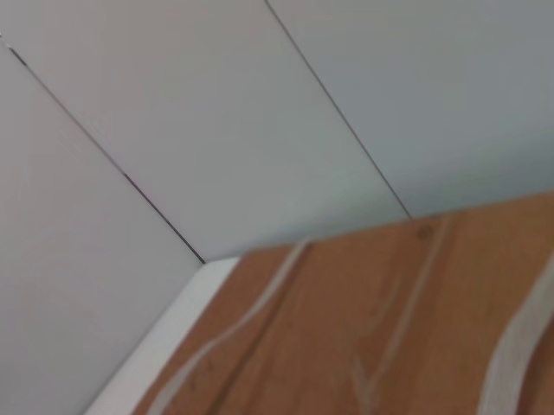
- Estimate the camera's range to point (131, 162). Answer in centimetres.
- I'd say 87.8 centimetres.
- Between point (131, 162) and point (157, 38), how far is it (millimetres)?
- I'd say 262 millimetres.
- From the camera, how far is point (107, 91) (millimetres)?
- I'd estimate 787 millimetres.
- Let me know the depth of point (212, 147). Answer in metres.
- 0.769 metres or so.
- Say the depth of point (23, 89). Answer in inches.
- The camera is 32.2 inches from point (23, 89).
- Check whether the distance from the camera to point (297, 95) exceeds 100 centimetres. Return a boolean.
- false
